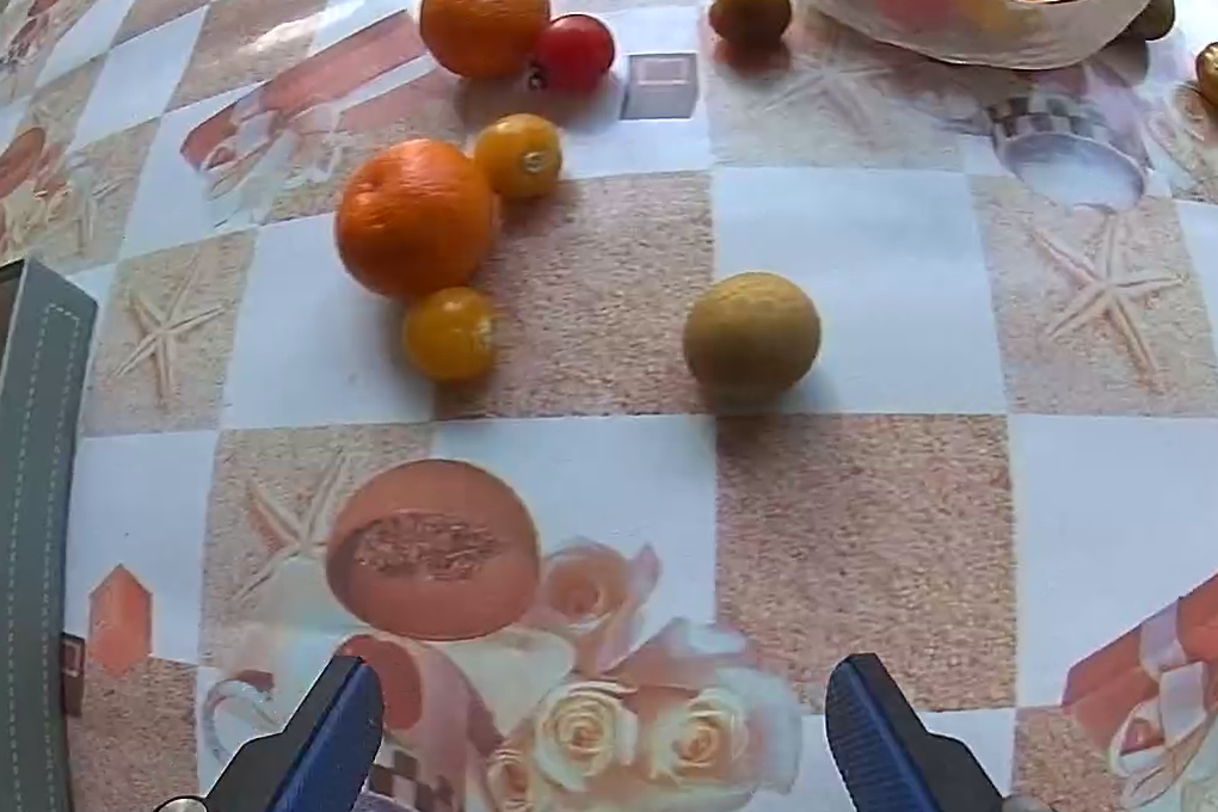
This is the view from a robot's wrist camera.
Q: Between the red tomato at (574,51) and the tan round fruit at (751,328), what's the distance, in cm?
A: The distance is about 9.4 centimeters.
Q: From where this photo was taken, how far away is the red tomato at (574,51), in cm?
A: 16.6 centimeters, roughly.
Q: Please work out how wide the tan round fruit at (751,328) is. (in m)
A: Maybe 0.028 meters.
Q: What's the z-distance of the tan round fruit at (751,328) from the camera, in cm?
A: That's 13.4 centimeters.
